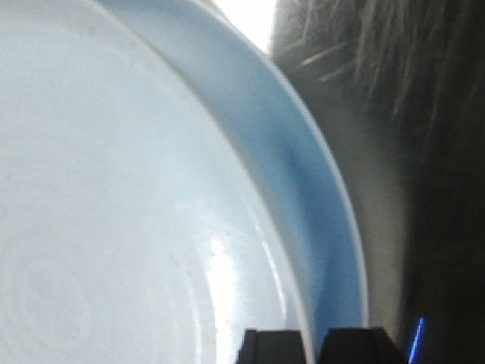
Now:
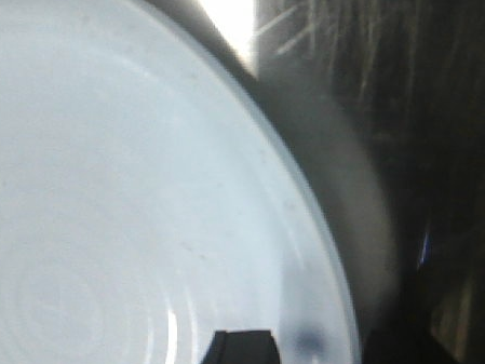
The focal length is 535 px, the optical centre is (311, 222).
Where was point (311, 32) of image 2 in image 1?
[358, 64]
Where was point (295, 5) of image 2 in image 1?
[346, 41]
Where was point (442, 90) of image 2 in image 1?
[458, 124]
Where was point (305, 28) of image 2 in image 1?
[353, 60]
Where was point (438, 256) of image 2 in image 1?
[437, 260]
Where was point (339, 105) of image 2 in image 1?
[372, 126]
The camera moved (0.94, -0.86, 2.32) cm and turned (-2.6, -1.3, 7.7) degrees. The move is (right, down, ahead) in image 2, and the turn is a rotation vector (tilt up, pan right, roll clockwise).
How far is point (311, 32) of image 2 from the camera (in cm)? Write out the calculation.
Match in image 1: (358, 64)
Lens distortion: small
With the camera's turn undone = (358, 64) rotated by (2.6, 1.3, -7.7) degrees = (347, 31)
Parallax in x = 347 - 311 = 36 px
Pixels from centre = 347 - 311 = 36 px
Depth = (focal length * move right - pixels from centre * move ahead) / parallax = (535 * 0.94 - 36 * 2.32) / 36 = (502.9 - 83.52) / 36 = 419.38 / 36 = 11.6 cm
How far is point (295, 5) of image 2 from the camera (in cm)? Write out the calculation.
Match in image 1: (346, 41)
Lens distortion: small
With the camera's turn undone = (346, 41) rotated by (2.6, 1.3, -7.7) degrees = (332, 9)
Parallax in x = 332 - 295 = 37 px
Pixels from centre = 332 - 311 = 21 px
Depth = (focal length * move right - pixels from centre * move ahead) / parallax = (535 * 0.94 - 21 * 2.32) / 37 = (502.9 - 48.72) / 37 = 454.18 / 37 = 12.3 cm
